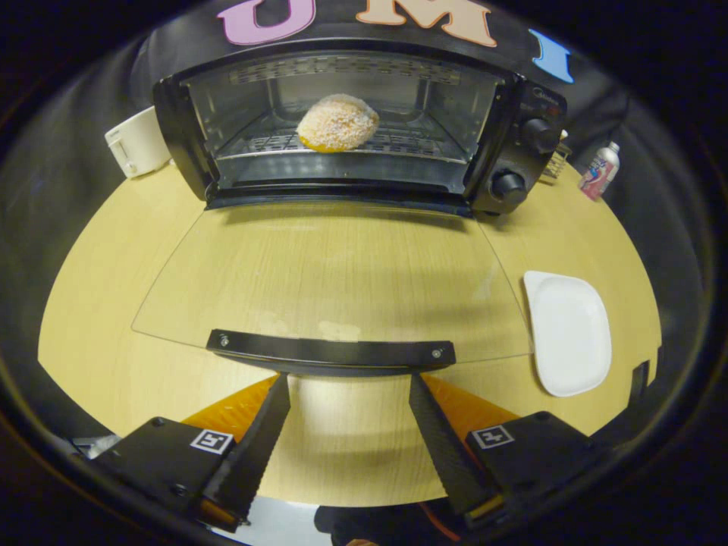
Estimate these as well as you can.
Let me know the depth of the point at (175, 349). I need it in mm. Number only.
153
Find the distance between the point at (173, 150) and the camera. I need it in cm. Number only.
14.9
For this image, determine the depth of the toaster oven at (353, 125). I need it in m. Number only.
0.154
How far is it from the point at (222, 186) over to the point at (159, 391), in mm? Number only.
231
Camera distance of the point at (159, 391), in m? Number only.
0.127
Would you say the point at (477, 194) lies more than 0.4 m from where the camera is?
nope
